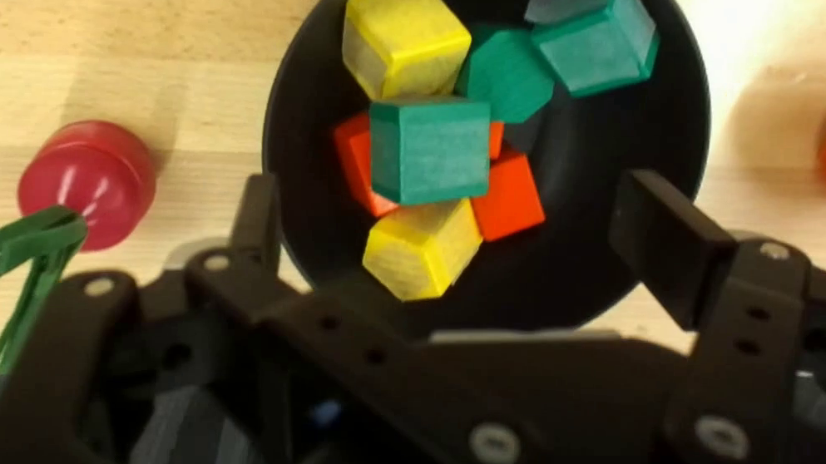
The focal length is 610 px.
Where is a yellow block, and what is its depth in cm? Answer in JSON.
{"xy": [408, 39], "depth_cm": 23.1}
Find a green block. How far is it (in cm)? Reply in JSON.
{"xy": [430, 130], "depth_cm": 22.6}
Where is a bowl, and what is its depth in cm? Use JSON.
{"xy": [544, 278], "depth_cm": 27.8}
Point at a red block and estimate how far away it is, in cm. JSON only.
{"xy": [507, 209], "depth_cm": 27.2}
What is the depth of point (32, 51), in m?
0.28
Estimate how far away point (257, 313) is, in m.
0.10
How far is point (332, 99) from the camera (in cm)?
27.5
